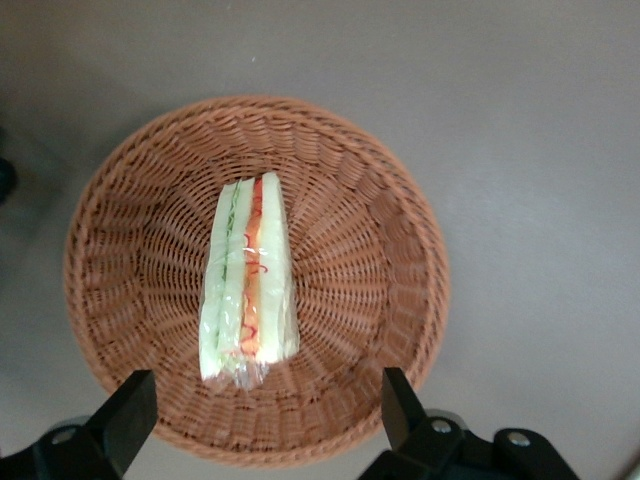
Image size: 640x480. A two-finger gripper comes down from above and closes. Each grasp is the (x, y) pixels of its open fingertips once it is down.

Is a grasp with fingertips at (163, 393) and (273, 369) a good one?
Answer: No

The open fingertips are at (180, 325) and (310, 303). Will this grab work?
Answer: Yes

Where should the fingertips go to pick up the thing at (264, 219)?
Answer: [[183, 331], [303, 296]]

